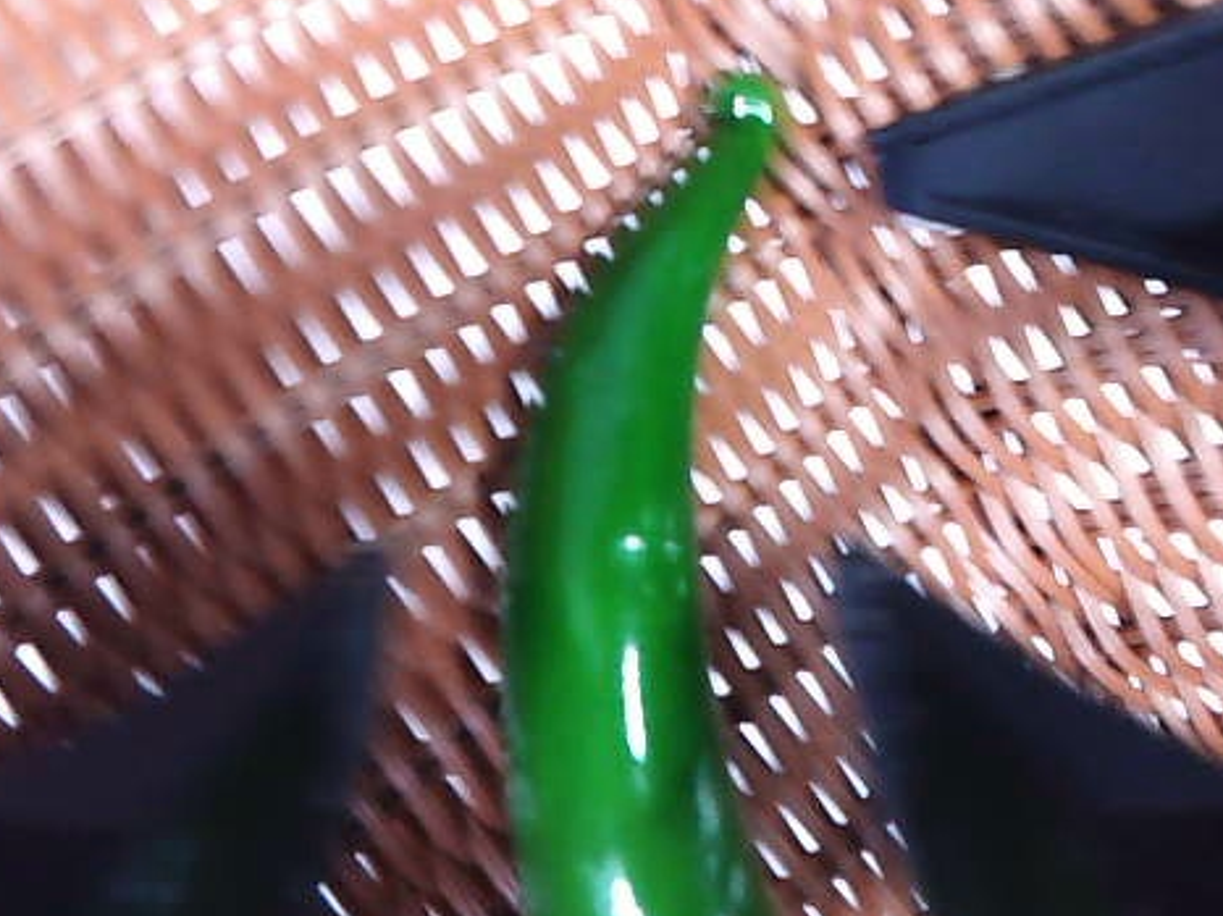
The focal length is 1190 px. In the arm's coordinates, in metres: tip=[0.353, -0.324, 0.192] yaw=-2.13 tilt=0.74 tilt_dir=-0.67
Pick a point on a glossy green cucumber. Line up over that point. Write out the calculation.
Glossy green cucumber: at (618, 759)
Spot straight below the gripper: (612, 579)
Gap right in the image ≈ -0.004 m
Gap up in the image ≈ -0.020 m
Image right, in the arm's axes = (cos(yaw), sin(yaw)) = (cos(-2.13), sin(-2.13)) = (-0.531, -0.848)
Image up, in the arm's axes = (-sin(yaw), cos(yaw)) = (0.848, -0.531)
Move = gap right × image right + gap up × image up = -0.004 × (-0.531, -0.848) + (-0.020) × (0.848, -0.531) = (-0.015, 0.014) m
Target = tip + move = (0.353, -0.324) + (-0.015, 0.014) = (0.338, -0.310) m
Length of the move = √((-0.015)² + 0.014²) = 0.021 m
Lined up already (within 0.02 m)? 0.021 ≥ 0.02, so no
